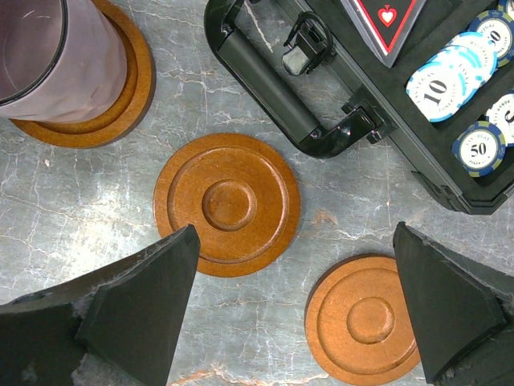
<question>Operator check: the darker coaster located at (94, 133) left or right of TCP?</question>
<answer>Measured against the claw, the darker coaster located at (94, 133) lies left.</answer>
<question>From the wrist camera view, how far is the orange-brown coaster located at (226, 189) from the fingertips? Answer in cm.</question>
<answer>Straight-line range from the fingertips to the orange-brown coaster located at (226, 189): 12.9 cm.</answer>
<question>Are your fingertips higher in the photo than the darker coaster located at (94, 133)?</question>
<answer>No.</answer>
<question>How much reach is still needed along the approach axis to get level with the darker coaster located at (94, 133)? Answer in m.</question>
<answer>Moving straight along its axis, the tool tip reaches the level of the darker coaster located at (94, 133) after 0.107 m.</answer>
